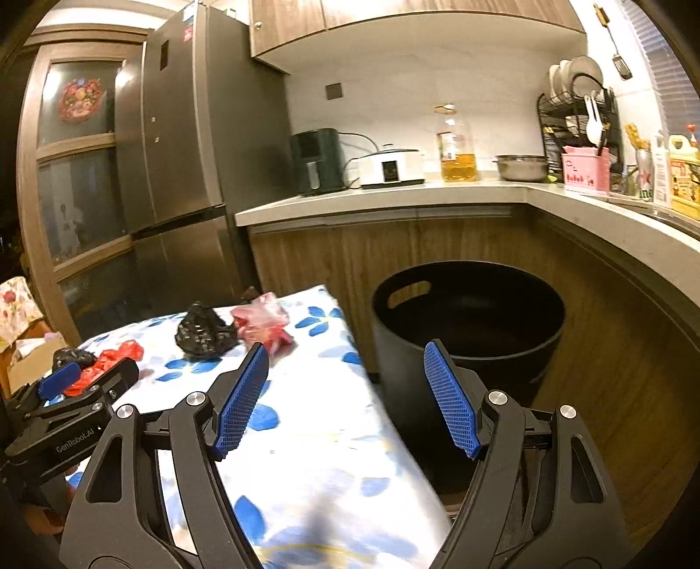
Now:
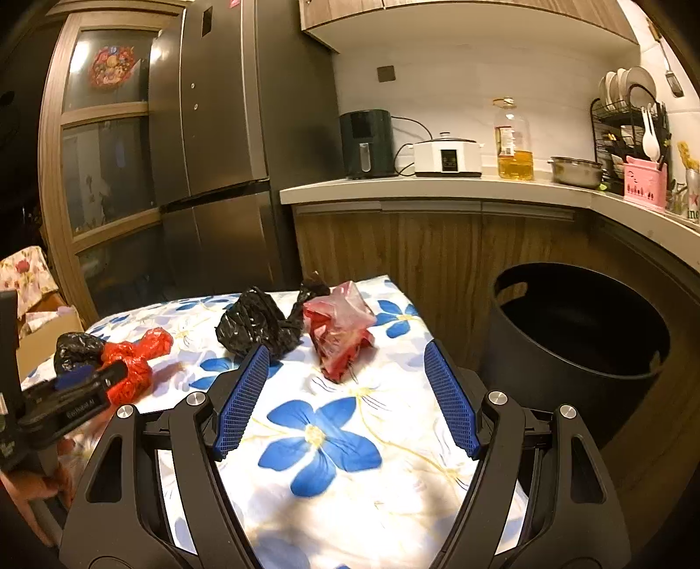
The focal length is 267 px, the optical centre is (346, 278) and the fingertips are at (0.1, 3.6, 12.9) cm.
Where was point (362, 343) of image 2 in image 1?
[281, 340]
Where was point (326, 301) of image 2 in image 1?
[246, 308]
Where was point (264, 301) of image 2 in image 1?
[206, 311]
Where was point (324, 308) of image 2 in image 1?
[244, 313]
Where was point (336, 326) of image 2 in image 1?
[250, 326]
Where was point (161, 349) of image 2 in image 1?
[134, 356]
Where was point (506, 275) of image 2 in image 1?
[401, 276]
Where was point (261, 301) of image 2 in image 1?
[203, 311]
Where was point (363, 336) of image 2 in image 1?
[280, 335]
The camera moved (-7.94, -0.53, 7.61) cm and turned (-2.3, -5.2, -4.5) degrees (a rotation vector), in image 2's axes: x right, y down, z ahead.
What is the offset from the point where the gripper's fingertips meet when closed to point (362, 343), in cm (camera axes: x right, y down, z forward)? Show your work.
In image 1: (281, 340)
Lens distortion: small
Corrected for the turn = (281, 340) rotated by (2.3, 5.2, 4.5) degrees = (302, 324)
Shift in x = 302 - 362 = -60 px
Pixels from centre = 302 - 346 = -44 px
Depth = (focal length · move right - pixels from centre · move ahead) / shift = (267 · (-7.94) - (-44) · 7.61) / (-60) = (-2119.98 - (-334.84)) / (-60) = -1785.14 / (-60) = 29.8 cm
Right of the camera ≈ 1.8 cm
Down from the camera ≈ 7.4 cm
Offset = (right, down, depth) - fingertips = (1.8, 7.4, 29.8) - (0.1, 3.6, 12.9) = (1.7, 3.8, 16.9) cm
Between the fingers? no
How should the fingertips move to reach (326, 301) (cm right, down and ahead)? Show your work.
In image 1: (246, 308)
Lens distortion: too large to triangulate
Depth by eye ≈ 24.4 cm
Right of the camera = (x - centre x) · depth / focal length = (326 - 346) · 24.4 / 267 = -1.8 cm
Down from the camera = (y - centre y) · depth / focal length = (301 - 278) · 24.4 / 267 = 2.1 cm
Offset = (right, down, depth) - fingertips = (-1.8, 2.1, 24.4) - (0.1, 3.6, 12.9) = (-1.9, -1.5, 11.5) cm
Between the fingers? no
